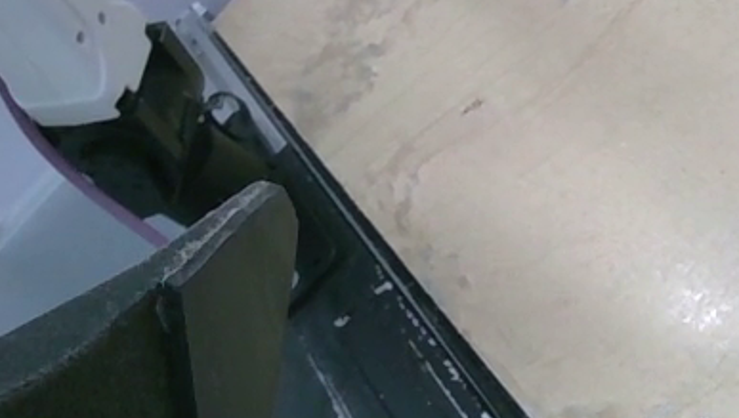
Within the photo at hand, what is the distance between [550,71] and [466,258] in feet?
0.441

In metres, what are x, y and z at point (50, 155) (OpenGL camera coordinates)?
(-0.161, 0.027, -0.461)

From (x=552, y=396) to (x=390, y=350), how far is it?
0.109 metres

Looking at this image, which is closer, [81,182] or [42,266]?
[81,182]

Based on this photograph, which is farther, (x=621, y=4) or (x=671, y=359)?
(x=621, y=4)

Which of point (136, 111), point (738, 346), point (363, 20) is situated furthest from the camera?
point (363, 20)

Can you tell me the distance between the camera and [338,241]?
1.756ft

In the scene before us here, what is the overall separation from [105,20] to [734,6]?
0.329m

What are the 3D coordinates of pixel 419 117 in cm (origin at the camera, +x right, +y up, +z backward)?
(3.5, 6.1, -56.0)

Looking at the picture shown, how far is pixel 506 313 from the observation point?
1.380ft

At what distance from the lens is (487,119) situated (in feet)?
1.695

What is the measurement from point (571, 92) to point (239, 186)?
0.720 ft

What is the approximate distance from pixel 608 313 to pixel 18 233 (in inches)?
23.75

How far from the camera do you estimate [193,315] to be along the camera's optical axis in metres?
0.114

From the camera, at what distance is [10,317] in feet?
2.402

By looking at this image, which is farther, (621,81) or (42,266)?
(42,266)

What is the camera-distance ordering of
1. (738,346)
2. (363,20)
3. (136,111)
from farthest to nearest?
(363,20) > (136,111) > (738,346)

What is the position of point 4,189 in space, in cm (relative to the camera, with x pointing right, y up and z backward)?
(-31.3, 1.5, -78.7)

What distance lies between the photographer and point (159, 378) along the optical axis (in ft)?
0.352

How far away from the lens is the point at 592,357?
37.5 centimetres

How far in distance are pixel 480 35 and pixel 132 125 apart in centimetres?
24.0

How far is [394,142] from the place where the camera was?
55.8cm

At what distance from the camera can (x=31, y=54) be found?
0.415 metres
